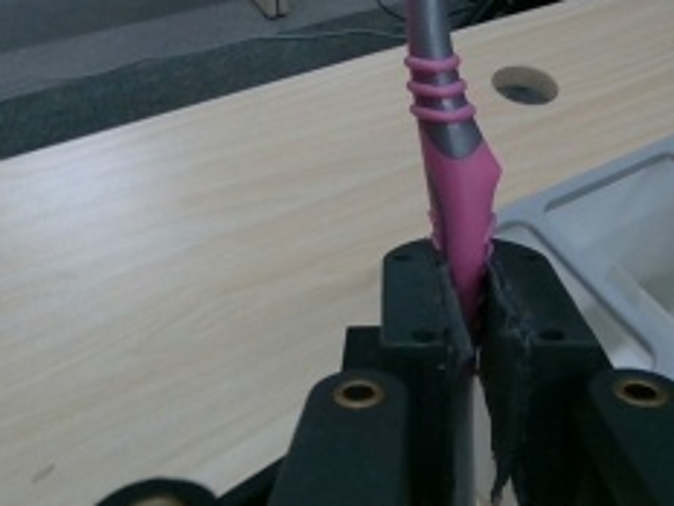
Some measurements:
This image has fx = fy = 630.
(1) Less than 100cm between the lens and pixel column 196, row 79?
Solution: No.
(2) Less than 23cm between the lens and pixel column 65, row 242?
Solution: No.
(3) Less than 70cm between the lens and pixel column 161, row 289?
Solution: Yes.
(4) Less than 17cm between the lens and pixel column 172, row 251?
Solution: No.
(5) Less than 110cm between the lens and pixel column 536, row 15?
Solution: Yes.
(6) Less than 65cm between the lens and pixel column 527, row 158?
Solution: Yes.
